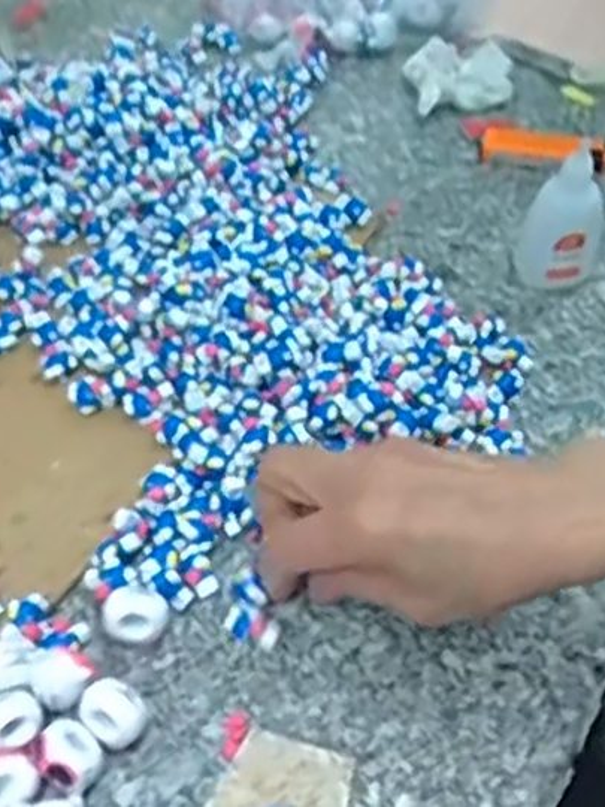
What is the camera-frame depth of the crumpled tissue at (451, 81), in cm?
71.3
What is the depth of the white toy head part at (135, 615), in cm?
41.8
